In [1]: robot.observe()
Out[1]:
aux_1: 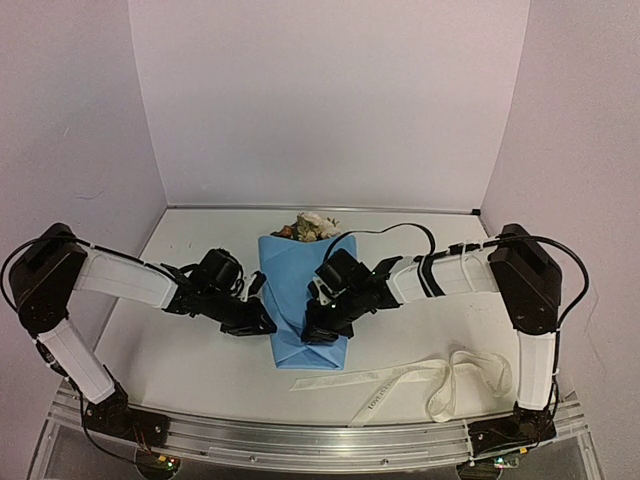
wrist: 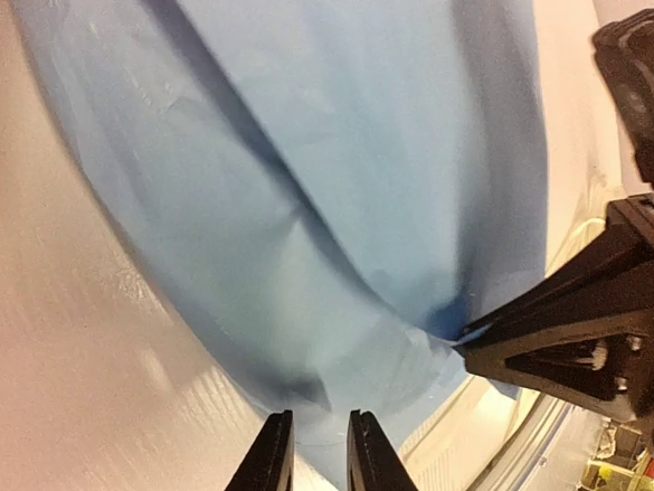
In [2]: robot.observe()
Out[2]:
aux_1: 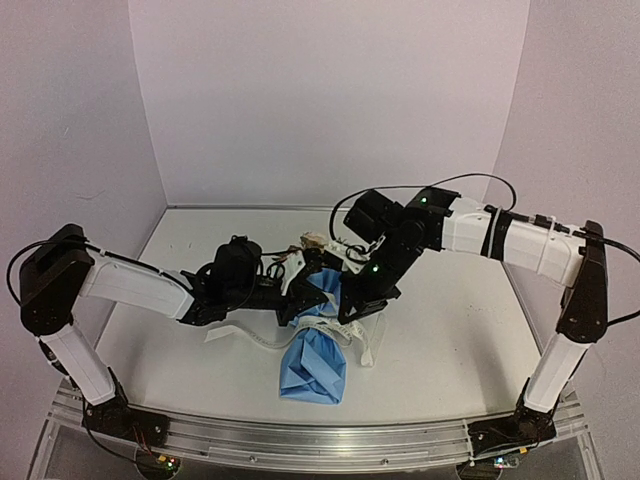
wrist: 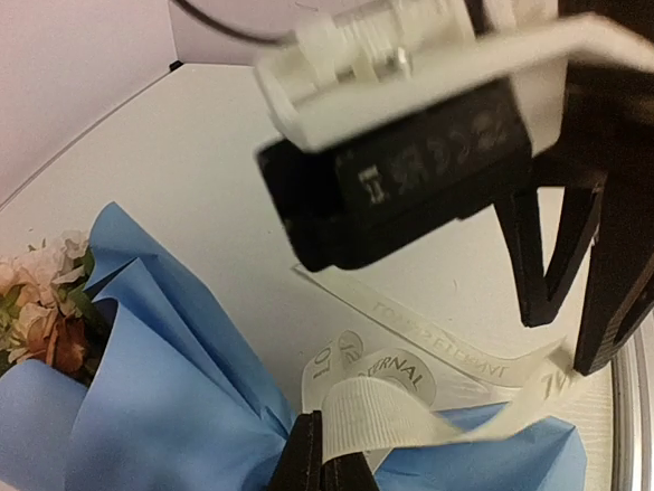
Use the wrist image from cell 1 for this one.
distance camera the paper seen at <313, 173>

~12.4 cm

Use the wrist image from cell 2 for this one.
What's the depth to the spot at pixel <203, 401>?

~12.7 cm

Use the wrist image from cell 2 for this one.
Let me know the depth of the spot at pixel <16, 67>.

~37.7 cm

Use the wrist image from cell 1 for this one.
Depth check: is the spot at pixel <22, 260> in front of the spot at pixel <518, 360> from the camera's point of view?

yes

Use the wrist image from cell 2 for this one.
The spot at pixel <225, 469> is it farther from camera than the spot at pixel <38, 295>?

no

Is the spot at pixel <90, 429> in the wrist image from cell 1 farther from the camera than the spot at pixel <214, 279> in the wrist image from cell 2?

no

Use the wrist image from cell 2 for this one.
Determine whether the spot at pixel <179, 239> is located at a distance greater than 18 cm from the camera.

yes

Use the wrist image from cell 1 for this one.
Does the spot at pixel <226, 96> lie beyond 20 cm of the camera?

no

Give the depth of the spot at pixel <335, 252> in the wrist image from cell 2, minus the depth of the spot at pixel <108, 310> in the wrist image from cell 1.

-3.2 cm

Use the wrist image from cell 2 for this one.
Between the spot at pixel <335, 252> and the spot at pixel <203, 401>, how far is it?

~9.8 cm

